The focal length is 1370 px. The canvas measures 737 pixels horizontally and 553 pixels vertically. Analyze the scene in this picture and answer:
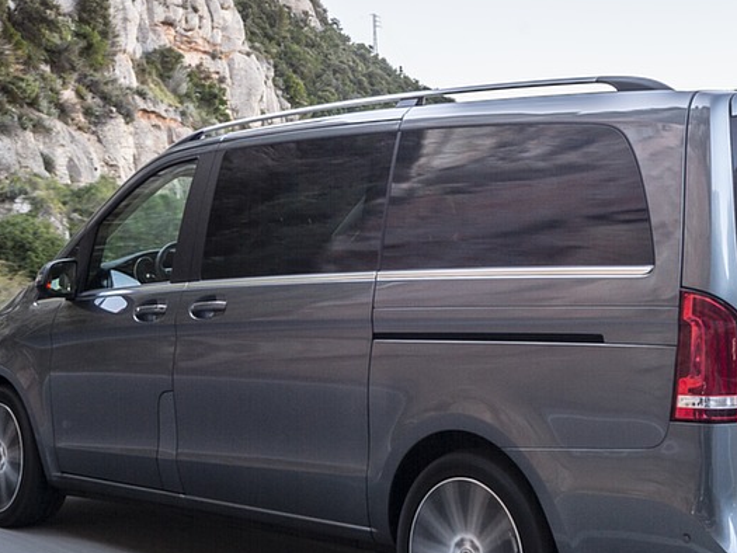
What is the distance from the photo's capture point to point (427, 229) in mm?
4462

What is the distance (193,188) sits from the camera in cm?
551

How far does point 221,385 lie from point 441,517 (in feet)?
3.88

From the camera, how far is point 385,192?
4.65 m

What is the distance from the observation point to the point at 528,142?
166 inches

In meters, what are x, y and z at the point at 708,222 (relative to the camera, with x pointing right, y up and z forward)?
(0.93, 0.15, 3.71)

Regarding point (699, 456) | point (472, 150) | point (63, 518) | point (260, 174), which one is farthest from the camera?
point (63, 518)

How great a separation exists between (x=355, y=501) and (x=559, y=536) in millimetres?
901

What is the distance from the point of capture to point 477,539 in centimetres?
418

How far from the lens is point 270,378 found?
4.91 m

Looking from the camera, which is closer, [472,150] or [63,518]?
[472,150]

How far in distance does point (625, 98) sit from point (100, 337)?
2.67 meters

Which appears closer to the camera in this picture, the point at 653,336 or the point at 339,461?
the point at 653,336

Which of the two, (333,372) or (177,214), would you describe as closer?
(333,372)

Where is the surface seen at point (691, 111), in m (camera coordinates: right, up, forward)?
(0.91, 0.47, 3.83)

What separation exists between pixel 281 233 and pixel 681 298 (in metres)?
1.78

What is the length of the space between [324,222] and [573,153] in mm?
1115

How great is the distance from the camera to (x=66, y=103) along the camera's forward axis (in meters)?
63.5

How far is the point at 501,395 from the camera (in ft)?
13.3

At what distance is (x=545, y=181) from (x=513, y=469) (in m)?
0.87

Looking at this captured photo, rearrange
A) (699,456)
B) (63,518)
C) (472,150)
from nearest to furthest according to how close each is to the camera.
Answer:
(699,456), (472,150), (63,518)

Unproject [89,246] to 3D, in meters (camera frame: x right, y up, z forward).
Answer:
(-1.19, 0.13, 5.96)

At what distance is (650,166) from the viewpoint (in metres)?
3.86
